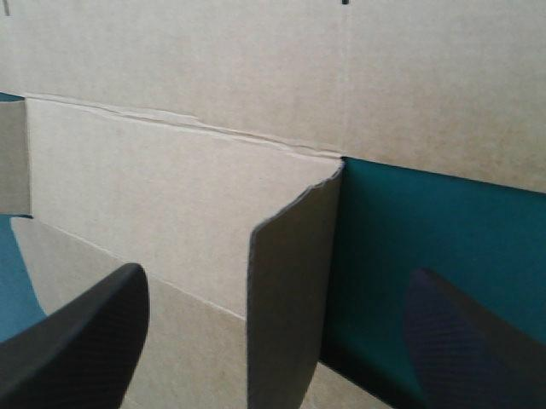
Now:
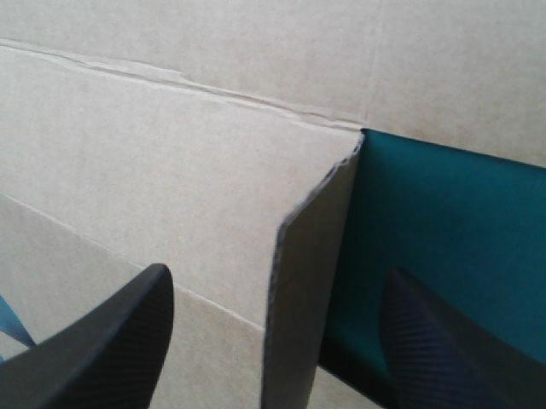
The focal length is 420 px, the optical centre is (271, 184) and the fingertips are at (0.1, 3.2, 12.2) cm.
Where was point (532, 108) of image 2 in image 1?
[469, 135]
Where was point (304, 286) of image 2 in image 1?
[287, 283]
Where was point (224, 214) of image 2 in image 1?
[236, 233]
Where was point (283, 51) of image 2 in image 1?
[275, 97]
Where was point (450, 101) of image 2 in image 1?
[406, 132]
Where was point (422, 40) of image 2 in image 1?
[379, 85]
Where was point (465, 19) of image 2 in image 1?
[409, 68]
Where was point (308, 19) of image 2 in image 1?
[292, 72]
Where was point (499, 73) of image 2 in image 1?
[440, 109]
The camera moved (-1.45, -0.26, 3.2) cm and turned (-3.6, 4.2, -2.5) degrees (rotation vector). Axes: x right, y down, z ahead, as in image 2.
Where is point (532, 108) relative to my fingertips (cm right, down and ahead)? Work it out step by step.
Same point in image 1: (469, 135)
Lens distortion: small
With the camera's turn undone = (469, 135) rotated by (3.6, -4.2, 2.5) degrees = (437, 118)
Parallax in x = 437 - 532 = -95 px
Pixels from centre = 437 - 271 = 166 px
Depth = (focal length · move right - pixels from centre · move ahead) / parallax = (420 · (-1.45) - 166 · 3.2) / (-95) = (-609 - 531.2) / (-95) = -1140.2 / (-95) = 12.0 cm
Right of the camera = (x - centre x) · depth / focal length = (532 - 271) · 12.0 / 420 = 7.5 cm
Down from the camera = (y - centre y) · depth / focal length = (108 - 184) · 12.0 / 420 = -2.2 cm
From the fingertips = (right, down, depth) - fingertips = (7.5, -2.2, 12.0) - (0.1, 3.2, 12.2) = (7.4, -5.4, -0.2) cm
Is that point where the fingertips would close? no
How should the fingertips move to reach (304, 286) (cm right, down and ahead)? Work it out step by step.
Same point in image 1: (287, 283)
Lens distortion: small
With the camera's turn undone = (287, 283) rotated by (3.6, -4.2, 2.5) degrees = (252, 255)
Parallax in x = 252 - 304 = -52 px
Pixels from centre = 252 - 271 = -19 px
Depth = (focal length · move right - pixels from centre · move ahead) / parallax = (420 · (-1.45) - (-19) · 3.2) / (-52) = (-609 - (-60.8)) / (-52) = -548.2 / (-52) = 10.5 cm
Right of the camera = (x - centre x) · depth / focal length = (304 - 271) · 10.5 / 420 = 0.8 cm
Down from the camera = (y - centre y) · depth / focal length = (286 - 184) · 10.5 / 420 = 2.5 cm
From the fingertips = (right, down, depth) - fingertips = (0.8, 2.5, 10.5) - (0.1, 3.2, 12.2) = (0.7, -0.7, -1.7) cm
Is that point where the fingertips would close? maybe
